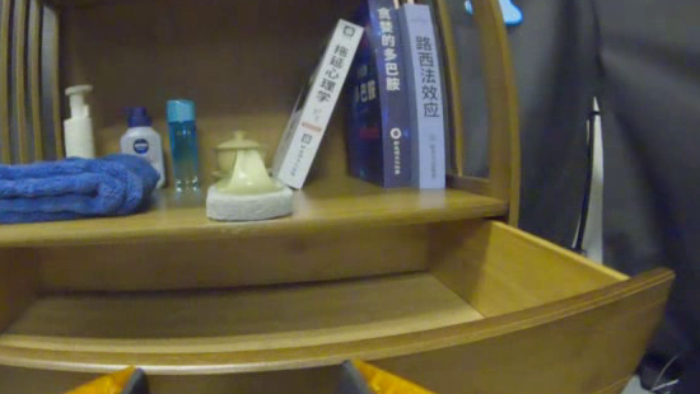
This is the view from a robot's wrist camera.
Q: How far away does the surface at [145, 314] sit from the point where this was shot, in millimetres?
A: 371 millimetres
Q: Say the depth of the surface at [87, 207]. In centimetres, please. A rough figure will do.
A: 32 centimetres
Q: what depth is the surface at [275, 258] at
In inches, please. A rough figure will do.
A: 18 inches
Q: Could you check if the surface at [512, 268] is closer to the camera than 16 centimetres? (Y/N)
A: N
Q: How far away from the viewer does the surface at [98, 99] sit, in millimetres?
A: 570 millimetres
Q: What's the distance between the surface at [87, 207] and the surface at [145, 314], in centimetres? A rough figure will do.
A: 14 centimetres
